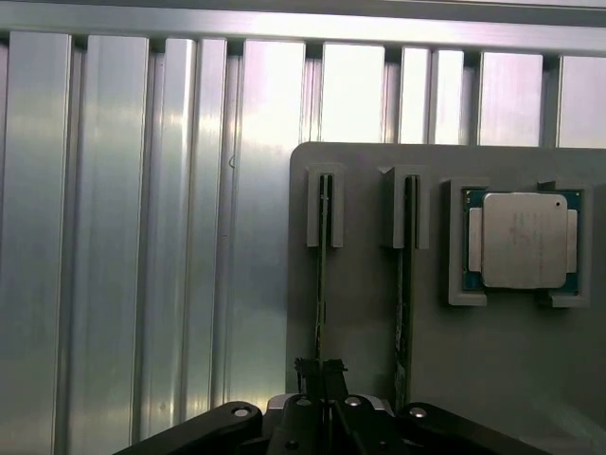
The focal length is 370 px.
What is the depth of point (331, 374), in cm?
13.0
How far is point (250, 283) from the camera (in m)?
0.186
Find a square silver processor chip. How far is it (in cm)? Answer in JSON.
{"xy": [525, 225], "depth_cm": 16.5}
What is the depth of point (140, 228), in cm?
18.7
